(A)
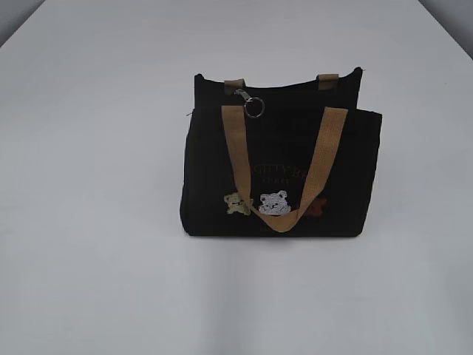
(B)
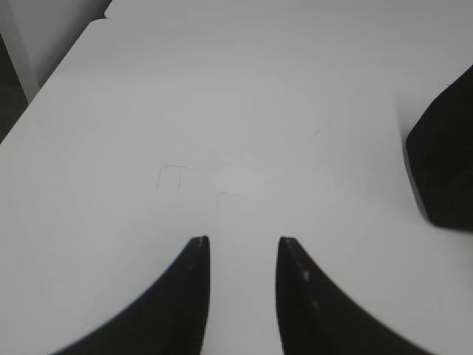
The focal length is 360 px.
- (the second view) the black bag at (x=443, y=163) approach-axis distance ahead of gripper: 203 mm
